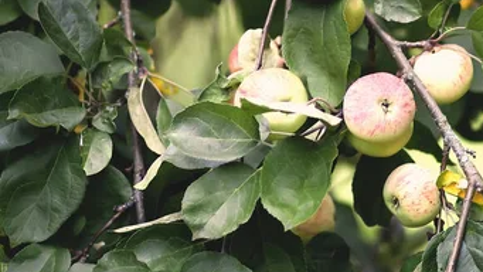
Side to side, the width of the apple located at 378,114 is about 6.0 cm.
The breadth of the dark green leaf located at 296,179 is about 4.9 cm.
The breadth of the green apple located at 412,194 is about 4.6 cm.
